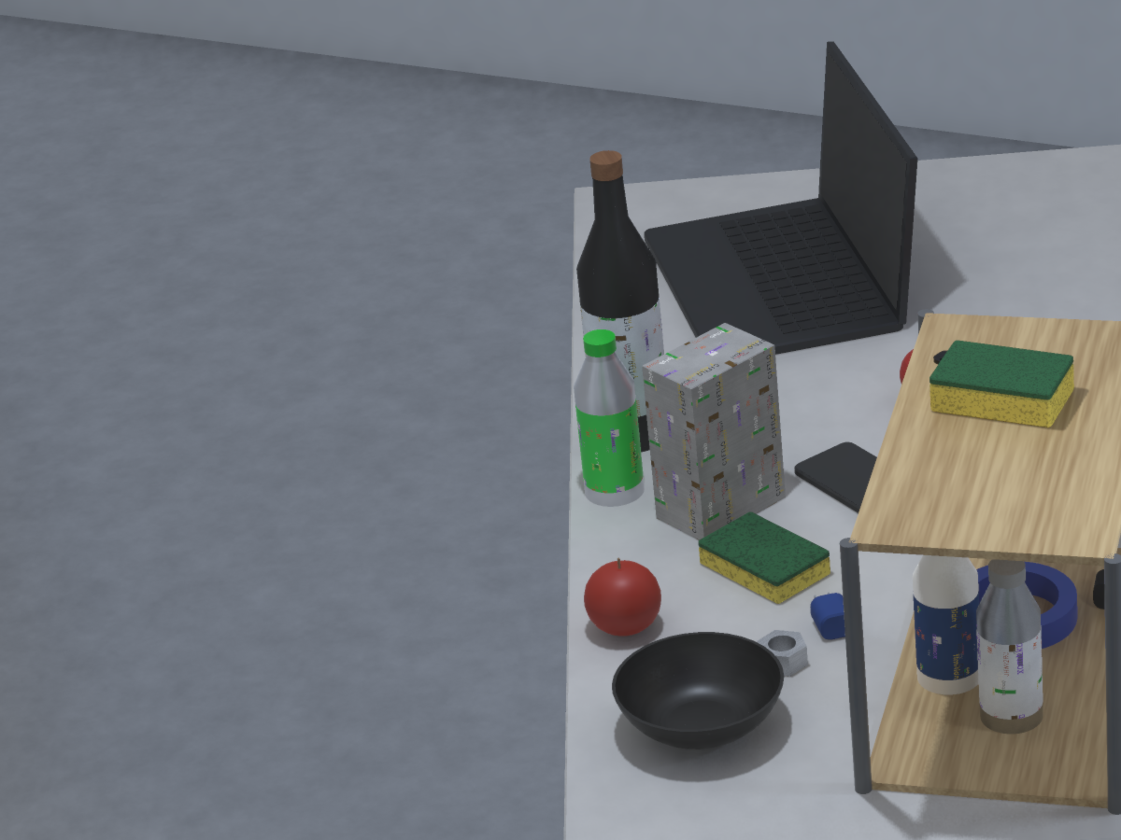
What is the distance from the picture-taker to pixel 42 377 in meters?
5.472

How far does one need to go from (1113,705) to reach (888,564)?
1.420 ft

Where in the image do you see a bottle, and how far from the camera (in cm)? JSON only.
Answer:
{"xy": [607, 425], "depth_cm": 312.2}

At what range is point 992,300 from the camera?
11.297ft

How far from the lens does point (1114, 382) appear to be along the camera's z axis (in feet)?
9.203

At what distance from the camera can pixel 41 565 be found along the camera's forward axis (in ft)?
16.315

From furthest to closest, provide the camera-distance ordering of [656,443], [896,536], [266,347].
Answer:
[266,347], [656,443], [896,536]

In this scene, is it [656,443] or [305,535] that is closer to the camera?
[656,443]

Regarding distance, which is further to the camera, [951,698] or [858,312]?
[858,312]

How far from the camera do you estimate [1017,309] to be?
3421mm

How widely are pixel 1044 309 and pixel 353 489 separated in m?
1.858

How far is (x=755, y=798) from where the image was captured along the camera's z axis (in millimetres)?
2756

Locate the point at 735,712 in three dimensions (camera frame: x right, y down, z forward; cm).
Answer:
(14.9, 25.0, 285.5)

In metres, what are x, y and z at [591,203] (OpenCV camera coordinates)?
(0.035, -0.240, 3.718)

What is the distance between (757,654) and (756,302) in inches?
26.62

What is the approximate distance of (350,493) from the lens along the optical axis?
5.067 metres

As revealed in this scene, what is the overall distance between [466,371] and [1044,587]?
2.490 meters

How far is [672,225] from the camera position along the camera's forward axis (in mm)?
3629
